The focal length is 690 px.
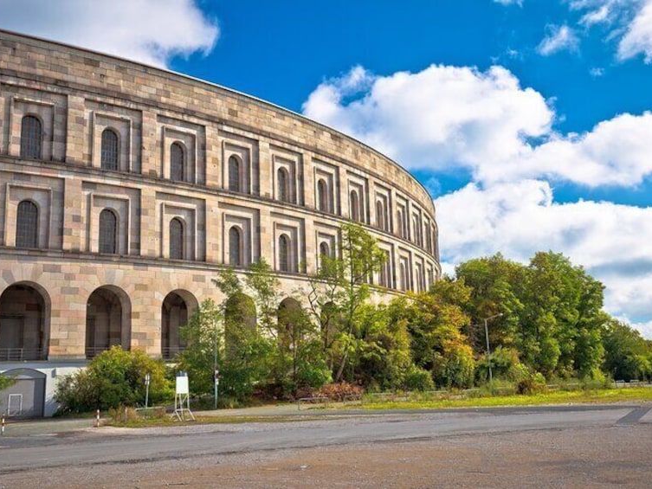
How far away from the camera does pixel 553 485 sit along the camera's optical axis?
10.8 meters

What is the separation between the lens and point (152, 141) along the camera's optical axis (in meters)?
43.5

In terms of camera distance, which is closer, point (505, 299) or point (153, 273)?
point (153, 273)

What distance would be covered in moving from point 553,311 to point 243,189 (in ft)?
106

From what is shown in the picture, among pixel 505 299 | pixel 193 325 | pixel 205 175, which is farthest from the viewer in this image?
pixel 505 299

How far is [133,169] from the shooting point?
4248cm

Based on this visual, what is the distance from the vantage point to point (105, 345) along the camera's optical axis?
4094cm

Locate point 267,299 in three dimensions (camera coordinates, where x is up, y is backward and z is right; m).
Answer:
(-3.30, -41.60, -3.57)

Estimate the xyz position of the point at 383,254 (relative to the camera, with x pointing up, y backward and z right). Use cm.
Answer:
(-69, -4559, 379)

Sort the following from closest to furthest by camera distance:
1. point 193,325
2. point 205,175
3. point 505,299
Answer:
point 193,325
point 205,175
point 505,299

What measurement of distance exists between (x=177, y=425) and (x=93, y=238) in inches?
669

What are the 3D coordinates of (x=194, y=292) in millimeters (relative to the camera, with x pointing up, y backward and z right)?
(-2993, -43162, -8277)

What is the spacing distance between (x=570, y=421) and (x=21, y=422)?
2477 centimetres

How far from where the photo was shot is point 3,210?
1475 inches

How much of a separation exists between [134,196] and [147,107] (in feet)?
19.4

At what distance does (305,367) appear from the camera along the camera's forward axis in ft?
133

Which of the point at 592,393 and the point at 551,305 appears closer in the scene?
the point at 592,393

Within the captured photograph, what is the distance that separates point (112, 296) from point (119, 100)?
39.5ft

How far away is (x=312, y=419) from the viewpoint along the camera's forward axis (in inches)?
1087

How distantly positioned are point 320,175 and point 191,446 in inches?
1503

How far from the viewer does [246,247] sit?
156ft

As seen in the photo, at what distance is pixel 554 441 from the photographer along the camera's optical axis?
17.0 metres

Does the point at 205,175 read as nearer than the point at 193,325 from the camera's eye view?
No
